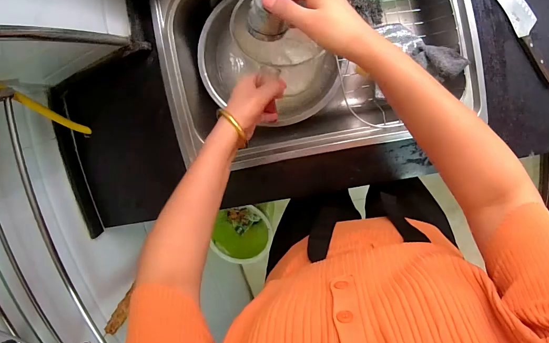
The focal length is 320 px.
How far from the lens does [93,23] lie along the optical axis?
409 mm

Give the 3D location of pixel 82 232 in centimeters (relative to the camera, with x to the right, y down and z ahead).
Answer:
(-42.7, 12.7, 61.2)

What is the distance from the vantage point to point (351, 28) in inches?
11.32

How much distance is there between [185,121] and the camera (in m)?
0.58

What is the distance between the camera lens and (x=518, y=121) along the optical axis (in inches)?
19.08

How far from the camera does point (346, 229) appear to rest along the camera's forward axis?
468 mm

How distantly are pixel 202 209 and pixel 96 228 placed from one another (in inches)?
16.60

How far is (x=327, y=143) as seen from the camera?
557mm

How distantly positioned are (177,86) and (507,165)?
534 millimetres

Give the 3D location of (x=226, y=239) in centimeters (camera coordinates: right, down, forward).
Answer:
(-18.8, 26.4, 123.1)

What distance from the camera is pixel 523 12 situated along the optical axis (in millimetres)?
419

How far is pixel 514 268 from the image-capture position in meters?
0.19

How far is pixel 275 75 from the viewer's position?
1.487 ft

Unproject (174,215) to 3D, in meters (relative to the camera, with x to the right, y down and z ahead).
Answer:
(-0.117, 0.050, 0.361)

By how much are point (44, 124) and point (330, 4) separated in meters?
0.60
